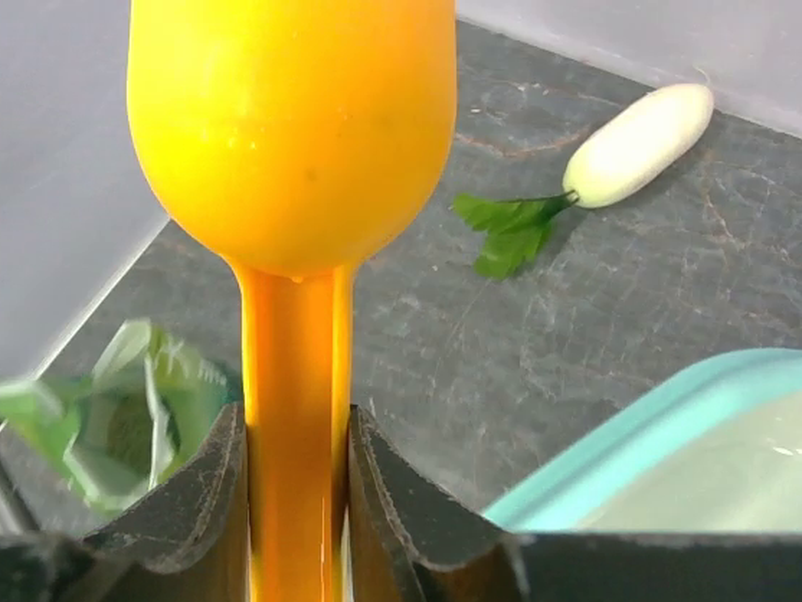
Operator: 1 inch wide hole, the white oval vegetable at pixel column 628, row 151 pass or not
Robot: No
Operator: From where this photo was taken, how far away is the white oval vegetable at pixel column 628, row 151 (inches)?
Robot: About 19.0 inches
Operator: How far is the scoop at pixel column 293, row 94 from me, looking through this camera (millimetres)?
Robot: About 96 millimetres
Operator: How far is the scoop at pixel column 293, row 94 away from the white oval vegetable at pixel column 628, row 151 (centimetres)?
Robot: About 47.4 centimetres
